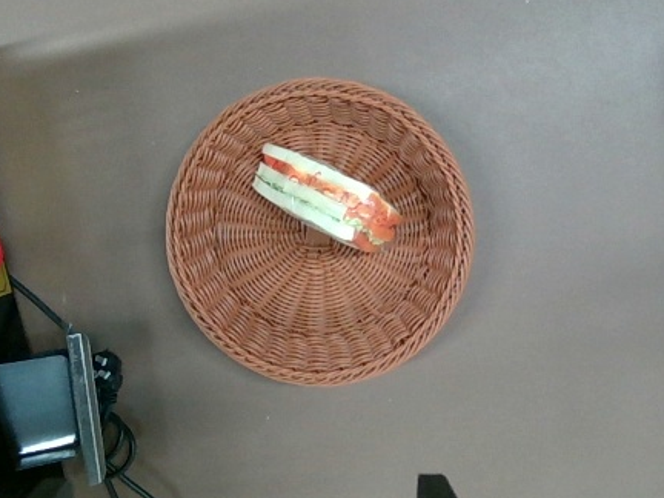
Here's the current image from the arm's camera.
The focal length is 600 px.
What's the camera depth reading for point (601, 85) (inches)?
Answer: Roughly 23.3 in.
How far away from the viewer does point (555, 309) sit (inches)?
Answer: Roughly 24.5 in.
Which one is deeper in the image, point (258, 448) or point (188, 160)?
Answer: Point (258, 448).
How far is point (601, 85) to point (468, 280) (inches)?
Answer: Roughly 9.3 in.
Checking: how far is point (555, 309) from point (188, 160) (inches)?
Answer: Roughly 15.8 in.
